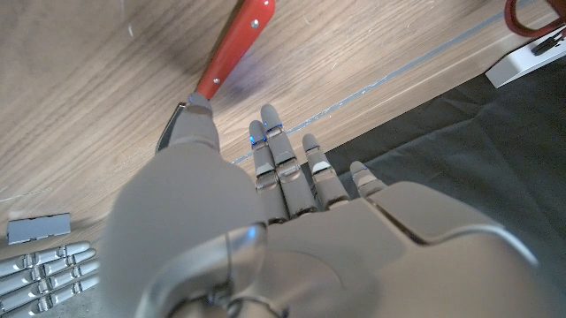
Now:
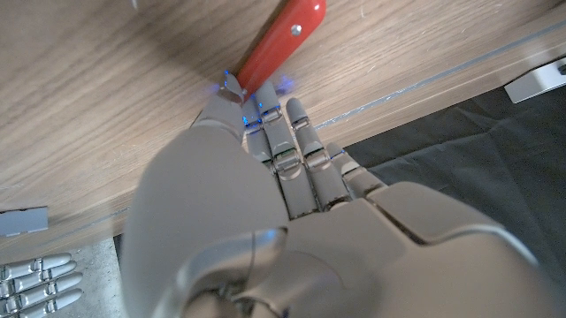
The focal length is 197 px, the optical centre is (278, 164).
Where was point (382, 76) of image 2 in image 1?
[348, 71]
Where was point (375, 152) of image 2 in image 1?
[368, 147]
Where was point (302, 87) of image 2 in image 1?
[276, 87]
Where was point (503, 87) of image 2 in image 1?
[484, 74]
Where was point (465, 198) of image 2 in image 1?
[459, 183]
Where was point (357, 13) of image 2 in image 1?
[303, 21]
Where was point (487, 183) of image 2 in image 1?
[480, 166]
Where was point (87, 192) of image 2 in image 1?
[103, 197]
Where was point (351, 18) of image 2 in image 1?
[299, 26]
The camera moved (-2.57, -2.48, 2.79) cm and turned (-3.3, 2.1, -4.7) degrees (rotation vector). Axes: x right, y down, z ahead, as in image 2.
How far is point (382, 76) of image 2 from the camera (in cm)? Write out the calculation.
Match in image 1: (348, 71)
Lens distortion: small, but non-square pixels can throw off triangulation
Depth by eye ≈ 20.9 cm
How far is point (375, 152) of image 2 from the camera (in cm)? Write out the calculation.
Match in image 1: (368, 147)
Lens distortion: small
Without the rotation = (368, 147) rotated by (3.3, -2.1, 4.7) degrees = (361, 143)
Parallax in x = 361 - 375 = -14 px
Pixels from centre = 361 - 278 = 83 px
Depth = (focal length · move right - pixels from centre · move ahead) / parallax = (197 · (-2.57) - 83 · 2.79) / (-14) = (-506.29 - 231.57) / (-14) = -737.86 / (-14) = 52.7 cm
